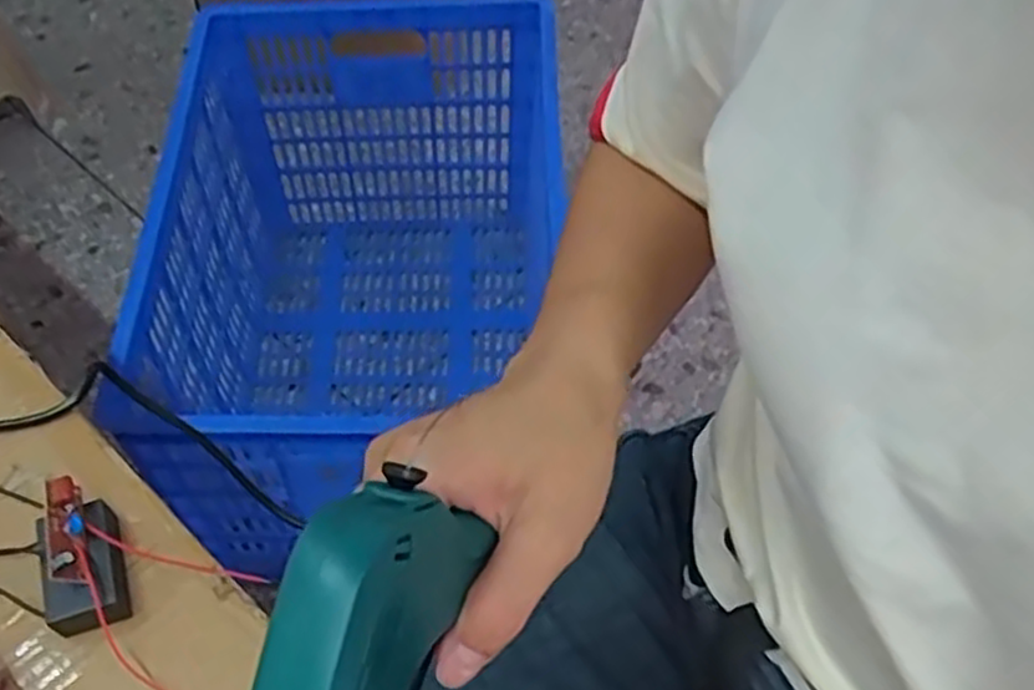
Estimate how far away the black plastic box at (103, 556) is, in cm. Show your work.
Endpoints: (85, 502), (85, 633)
True span ≈ 5.3 cm
Span in the image = 633 − 502 = 131 px
Focal length ≈ 880 px
Distance = focal length × true span / span in the image = 880 × 5.3 / 131 = 35.6 cm
